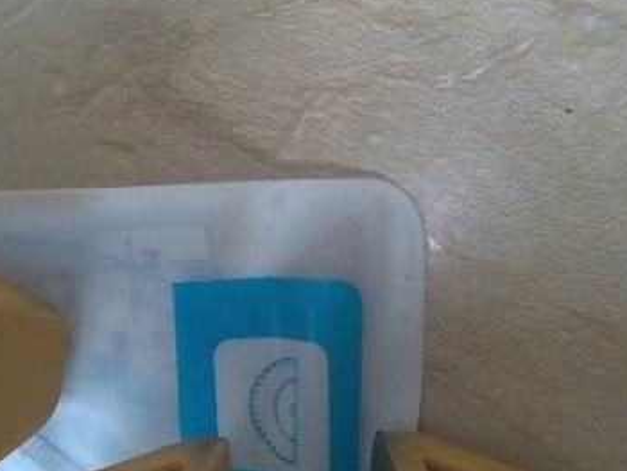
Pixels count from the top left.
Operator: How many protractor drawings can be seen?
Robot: There is one protractor drawing.
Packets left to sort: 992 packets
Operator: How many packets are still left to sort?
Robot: There are 992 packets left to sort.
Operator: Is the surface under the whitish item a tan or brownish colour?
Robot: Yes, the surface is a mottled tan colour.
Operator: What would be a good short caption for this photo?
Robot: A whitish plastic item with a blue-bordered label lies on a tan, mottled surface.
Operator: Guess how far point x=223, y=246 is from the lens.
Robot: 9.6 cm
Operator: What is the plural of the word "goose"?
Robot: The plural of "goose" is "geese".
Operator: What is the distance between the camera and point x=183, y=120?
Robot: 10.2 cm
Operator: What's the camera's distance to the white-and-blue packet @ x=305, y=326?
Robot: 9.1 cm
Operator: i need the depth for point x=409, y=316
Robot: 8.9 cm
